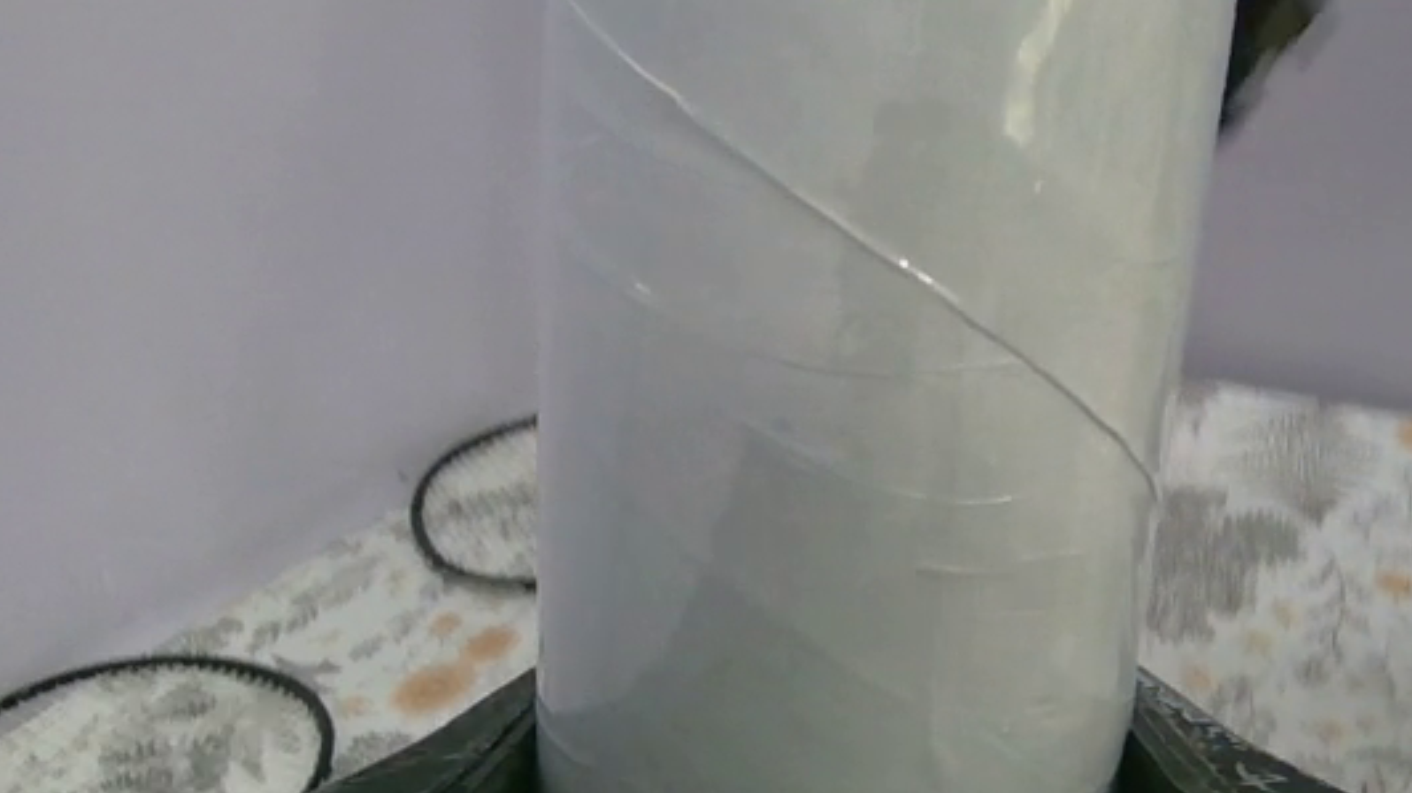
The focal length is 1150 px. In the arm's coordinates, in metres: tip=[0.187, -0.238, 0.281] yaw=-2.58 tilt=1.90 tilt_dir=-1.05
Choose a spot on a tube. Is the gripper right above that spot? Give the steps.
Tube: pixel (887, 72)
Spot straight below the gripper: below the picture
Offset right in the picture ≈ 0.012 m
Offset up in the picture ≈ -0.035 m (measured in the arm's xy plane; from this camera angle, the point appears above the landing spot)
Picture right, in the arm's axes = (cos(yaw), sin(yaw)) = (cos(-2.58), sin(-2.58)) = (-0.846, -0.533)
Picture up, in the arm's axes = (-sin(yaw), cos(yaw)) = (0.533, -0.846)
Move = offset right * picture right + offset up * picture up = 0.012 * (-0.846, -0.533) + (-0.035) * (0.533, -0.846) = (-0.029, 0.023) m
New position = tip + move = (0.187, -0.238) + (-0.029, 0.023) = (0.158, -0.215) m
Length of the move = sqrt((-0.029)^2 + 0.023^2) = 0.037 m
Lined up (within 0.02 m)? 0.037 >= 0.02, so no
